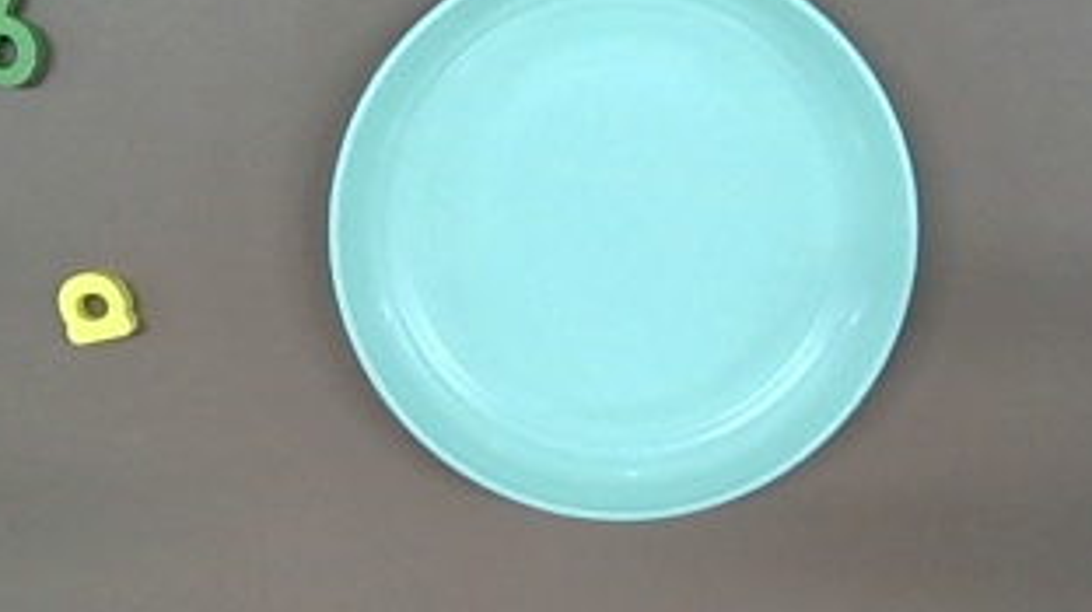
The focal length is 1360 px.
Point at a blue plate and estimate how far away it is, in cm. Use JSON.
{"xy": [624, 183], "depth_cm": 47.3}
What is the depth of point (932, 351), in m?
0.49
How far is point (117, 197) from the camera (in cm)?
48.2
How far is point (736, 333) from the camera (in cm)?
48.8
